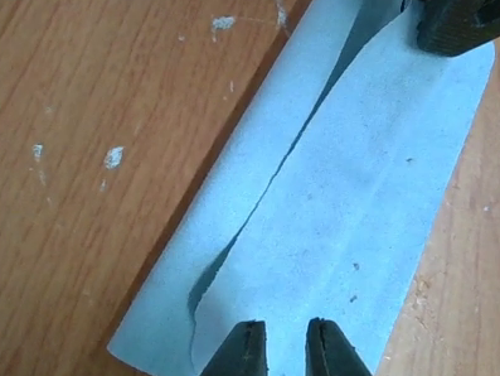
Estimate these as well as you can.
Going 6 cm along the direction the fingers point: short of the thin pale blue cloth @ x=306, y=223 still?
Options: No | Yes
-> No
